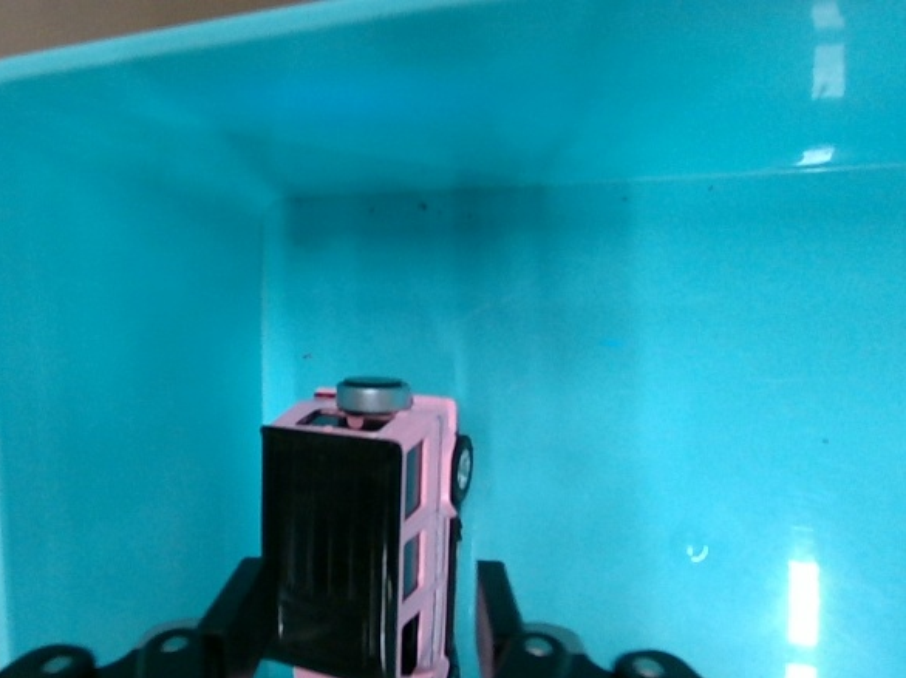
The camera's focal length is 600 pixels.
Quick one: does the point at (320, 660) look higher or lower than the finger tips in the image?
lower
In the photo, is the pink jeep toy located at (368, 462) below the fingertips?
no
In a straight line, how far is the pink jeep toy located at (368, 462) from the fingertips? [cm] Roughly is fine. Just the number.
4
